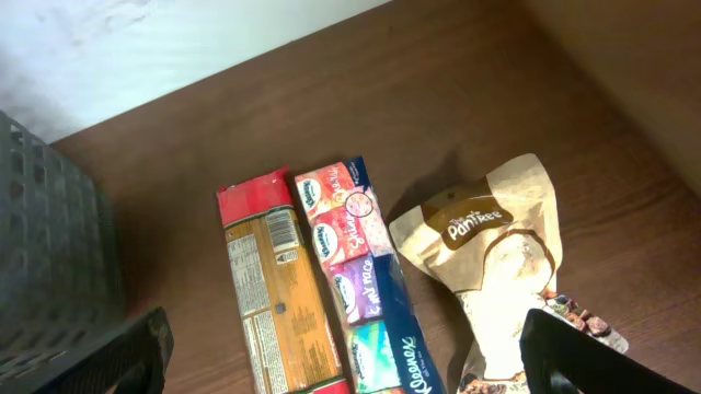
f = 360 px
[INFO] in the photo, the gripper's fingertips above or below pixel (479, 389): above
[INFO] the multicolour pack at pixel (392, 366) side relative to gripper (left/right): right
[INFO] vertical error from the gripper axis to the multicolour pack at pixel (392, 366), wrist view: 0.17 m down
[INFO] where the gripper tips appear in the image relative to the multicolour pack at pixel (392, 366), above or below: above
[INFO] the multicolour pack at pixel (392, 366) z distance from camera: 0.28 m
